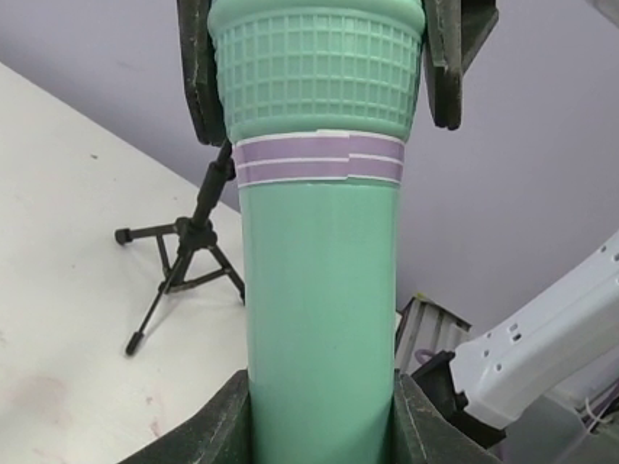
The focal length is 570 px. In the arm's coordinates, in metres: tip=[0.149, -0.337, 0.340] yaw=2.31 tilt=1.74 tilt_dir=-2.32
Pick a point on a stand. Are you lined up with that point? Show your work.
Stand: at (194, 231)
Going straight down, the gripper lands at: (327, 388)
Offset right in the image ≈ -0.053 m
Offset up in the image ≈ 0.360 m
Image right, in the arm's axes = (cos(yaw), sin(yaw)) = (cos(2.31), sin(2.31)) = (-0.674, 0.739)
Image up, in the arm's axes = (-sin(yaw), cos(yaw)) = (-0.739, -0.674)
Move = offset right × image right + offset up × image up = -0.053 × (-0.674, 0.739) + 0.360 × (-0.739, -0.674) = (-0.230, -0.282) m
Goal = tip + move = (0.149, -0.337) + (-0.230, -0.282) = (-0.081, -0.619) m
Length of the move = √((-0.230)² + (-0.282)²) = 0.364 m
Lined up (within 0.02 m)? 0.364 ≥ 0.02, so no
